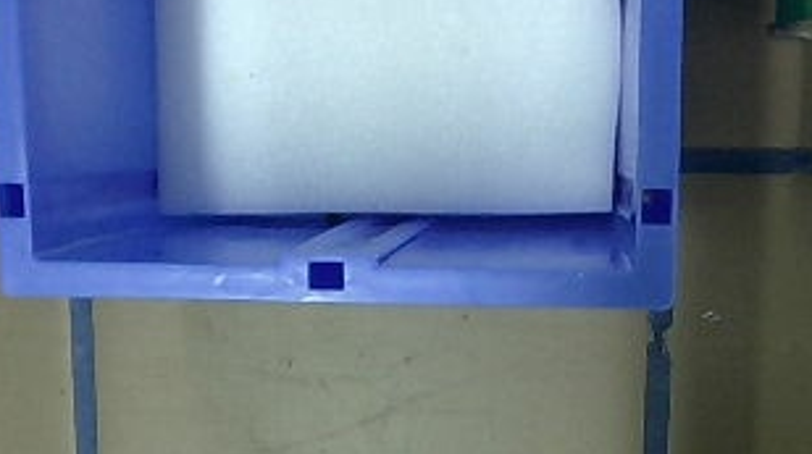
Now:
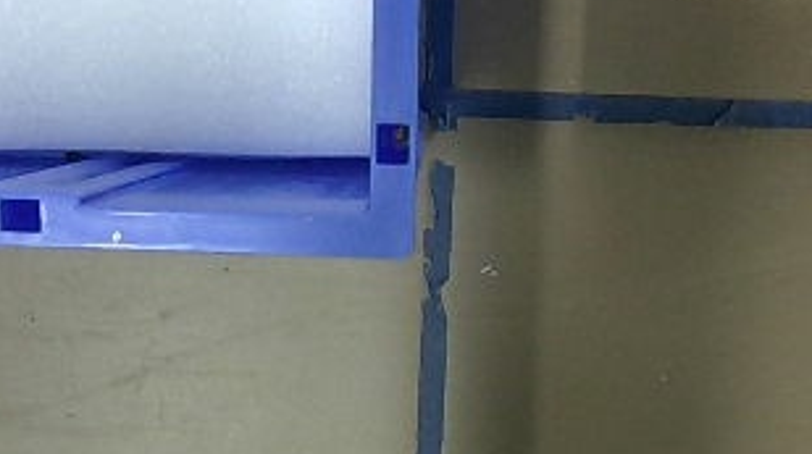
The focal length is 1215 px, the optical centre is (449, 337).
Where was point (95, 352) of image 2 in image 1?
[346, 394]
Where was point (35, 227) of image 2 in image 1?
[339, 285]
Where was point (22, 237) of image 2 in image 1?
[326, 294]
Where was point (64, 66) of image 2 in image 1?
[328, 139]
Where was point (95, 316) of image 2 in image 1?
[346, 361]
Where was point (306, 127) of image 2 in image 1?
[545, 187]
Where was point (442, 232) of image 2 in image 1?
hidden
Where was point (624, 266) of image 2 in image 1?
out of view
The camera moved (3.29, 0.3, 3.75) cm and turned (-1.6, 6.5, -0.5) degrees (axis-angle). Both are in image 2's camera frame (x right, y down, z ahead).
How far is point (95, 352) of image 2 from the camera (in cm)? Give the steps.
Match in image 1: (346, 394)
Lens distortion: small
With the camera's turn undone = (346, 394) rotated by (1.6, -6.5, 0.5) degrees = (205, 359)
Parallax in x = 205 - 95 = 110 px
Pixels from centre = 205 - 449 = -244 px
Depth = (focal length · move right - pixels from centre · move ahead) / parallax = (1215 · 3.29 - (-244) · 3.75) / 110 = (3997.35 - (-915)) / 110 = 4912.35 / 110 = 44.7 cm
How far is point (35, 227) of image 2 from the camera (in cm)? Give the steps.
Match in image 1: (339, 285)
Lens distortion: small
With the camera's turn undone = (339, 285) rotated by (1.6, -6.5, 0.5) degrees = (198, 248)
Parallax in x = 198 - 35 = 163 px
Pixels from centre = 198 - 449 = -251 px
Depth = (focal length · move right - pixels from centre · move ahead) / parallax = (1215 · 3.29 - (-251) · 3.75) / 163 = (3997.35 - (-941.25)) / 163 = 4938.6 / 163 = 30.3 cm
